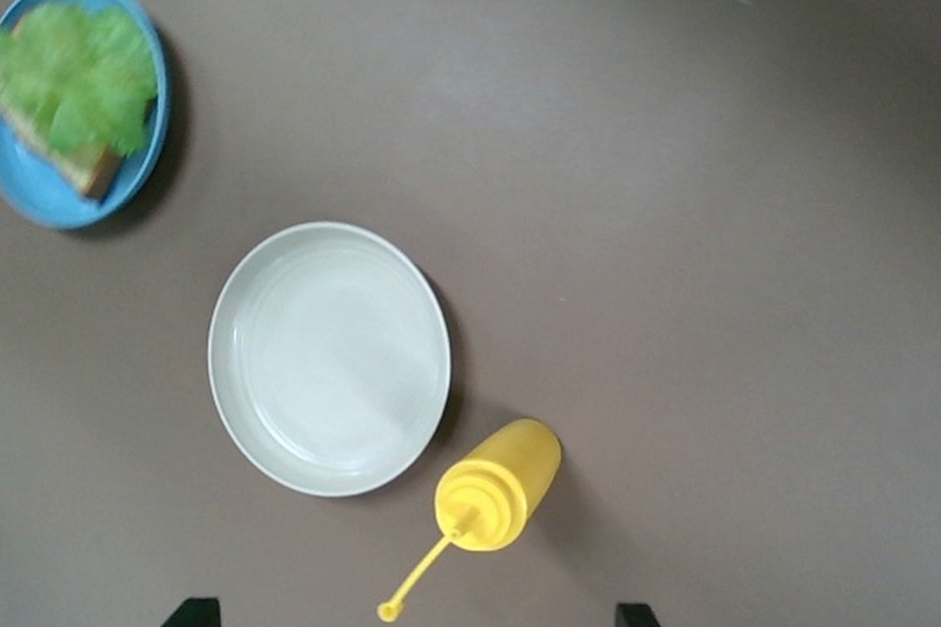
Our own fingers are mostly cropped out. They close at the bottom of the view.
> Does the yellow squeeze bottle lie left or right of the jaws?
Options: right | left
right
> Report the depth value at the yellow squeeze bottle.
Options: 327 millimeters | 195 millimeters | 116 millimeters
327 millimeters
